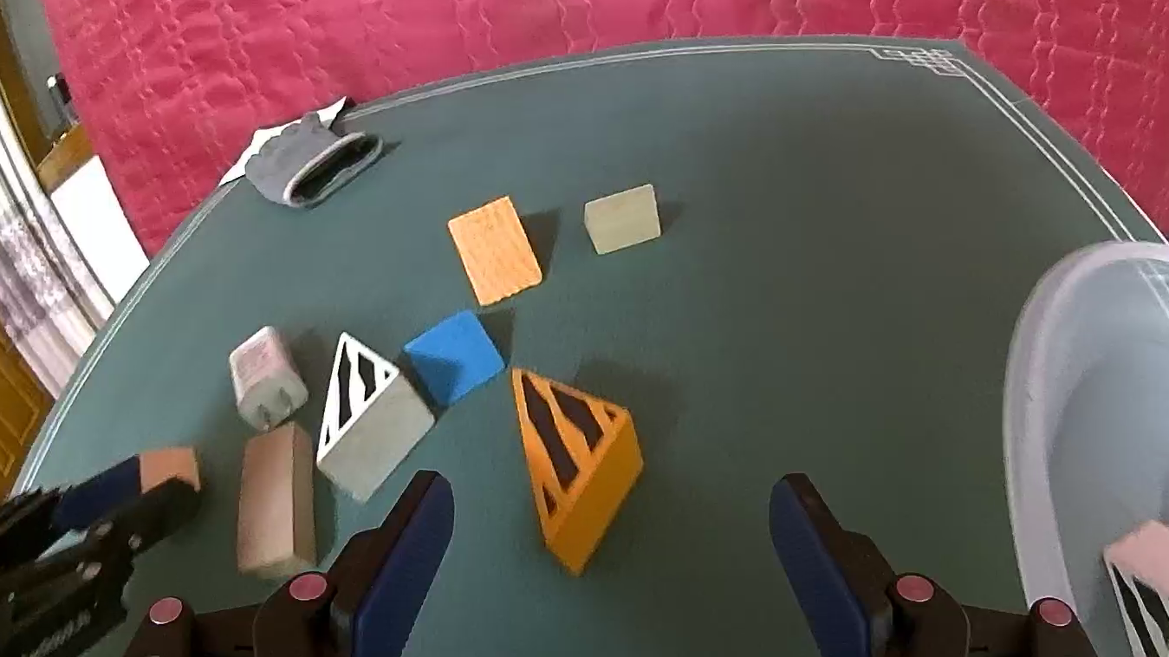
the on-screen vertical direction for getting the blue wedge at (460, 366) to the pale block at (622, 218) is up
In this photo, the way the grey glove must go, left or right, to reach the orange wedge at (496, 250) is right.
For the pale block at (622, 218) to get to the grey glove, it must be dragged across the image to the left.
